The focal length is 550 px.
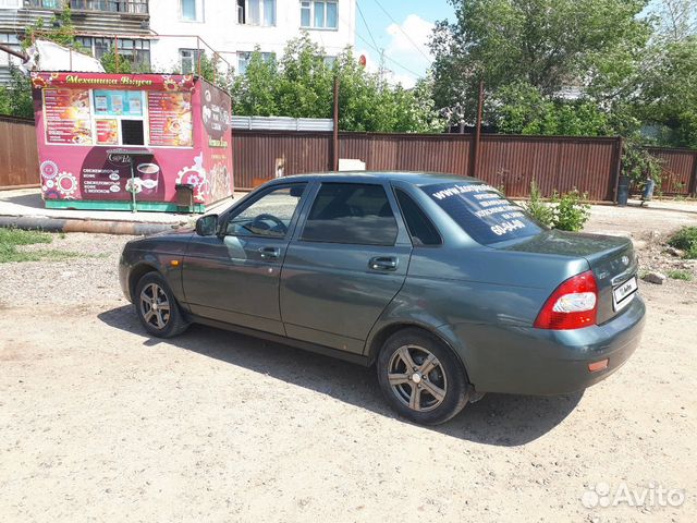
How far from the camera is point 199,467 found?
304 centimetres

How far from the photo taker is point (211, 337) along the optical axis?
205 inches

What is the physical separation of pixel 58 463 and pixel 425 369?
7.19ft

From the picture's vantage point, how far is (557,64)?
2538cm

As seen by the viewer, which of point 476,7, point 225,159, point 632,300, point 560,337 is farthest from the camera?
point 476,7

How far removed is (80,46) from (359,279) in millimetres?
29557

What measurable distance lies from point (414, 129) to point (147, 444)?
22.4m

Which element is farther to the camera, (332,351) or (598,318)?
(332,351)

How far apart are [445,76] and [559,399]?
88.5ft

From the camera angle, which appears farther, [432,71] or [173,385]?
[432,71]

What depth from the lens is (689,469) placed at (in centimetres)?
306

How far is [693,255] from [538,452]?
7.53 meters

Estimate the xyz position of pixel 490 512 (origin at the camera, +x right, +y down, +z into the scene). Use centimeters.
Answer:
(70, 124, 269)

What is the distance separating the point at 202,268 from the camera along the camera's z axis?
458cm

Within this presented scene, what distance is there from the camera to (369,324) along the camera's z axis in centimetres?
365

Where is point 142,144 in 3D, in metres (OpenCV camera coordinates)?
(-4.89, -2.77, 12.96)

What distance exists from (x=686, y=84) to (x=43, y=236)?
25.6 meters

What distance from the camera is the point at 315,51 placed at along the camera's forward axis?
25.7 metres

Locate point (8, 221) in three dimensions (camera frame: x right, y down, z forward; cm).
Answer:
(-667, -78, 1072)

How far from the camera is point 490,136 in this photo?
19188mm

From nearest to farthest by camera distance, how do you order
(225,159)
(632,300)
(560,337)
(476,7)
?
(560,337)
(632,300)
(225,159)
(476,7)

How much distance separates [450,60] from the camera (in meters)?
28.1

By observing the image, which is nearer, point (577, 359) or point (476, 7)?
point (577, 359)
